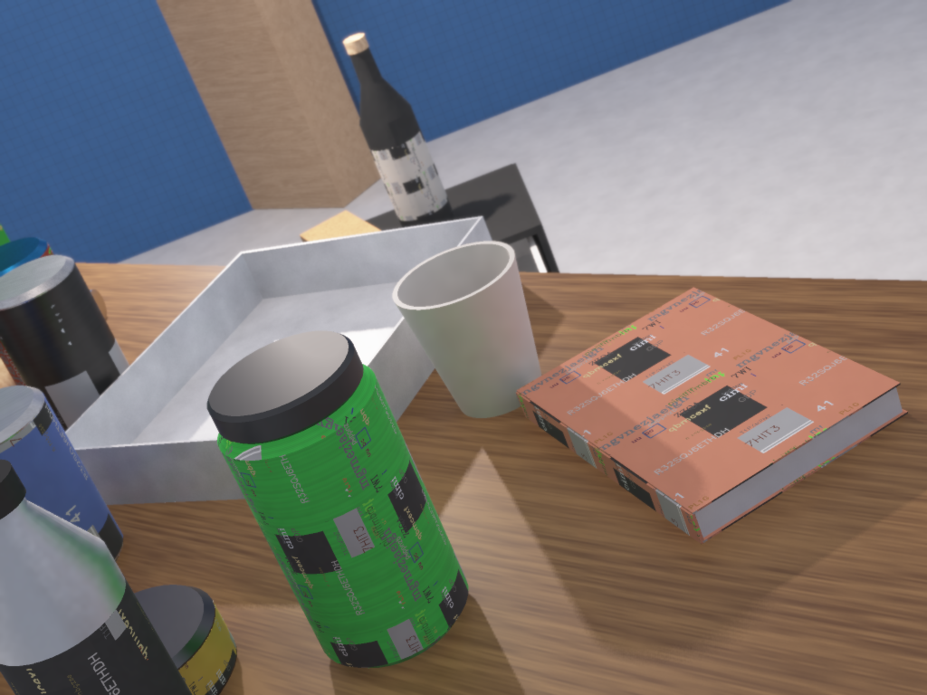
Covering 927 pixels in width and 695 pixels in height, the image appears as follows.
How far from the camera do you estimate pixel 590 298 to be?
38.03 inches

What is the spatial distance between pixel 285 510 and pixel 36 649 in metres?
0.119

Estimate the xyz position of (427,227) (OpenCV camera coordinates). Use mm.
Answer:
(-24, -82, 1049)

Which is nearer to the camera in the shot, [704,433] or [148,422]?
[704,433]

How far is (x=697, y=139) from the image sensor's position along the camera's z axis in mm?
3286

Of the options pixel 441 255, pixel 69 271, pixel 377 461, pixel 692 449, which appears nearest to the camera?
pixel 377 461

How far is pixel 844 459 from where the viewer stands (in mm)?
728

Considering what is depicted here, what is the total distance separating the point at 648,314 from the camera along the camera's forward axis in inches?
34.71

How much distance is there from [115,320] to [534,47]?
8.940ft

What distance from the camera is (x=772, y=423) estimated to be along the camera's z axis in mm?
743

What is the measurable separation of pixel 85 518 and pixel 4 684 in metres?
0.101

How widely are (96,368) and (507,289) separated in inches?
12.35

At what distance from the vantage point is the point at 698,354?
2.702 ft

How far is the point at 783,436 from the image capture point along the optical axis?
2.394 ft

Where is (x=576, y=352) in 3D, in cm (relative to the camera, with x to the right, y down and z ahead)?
(6.7, 0.3, 91.2)

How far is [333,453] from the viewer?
2.161 feet

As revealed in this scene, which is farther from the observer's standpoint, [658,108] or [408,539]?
[658,108]
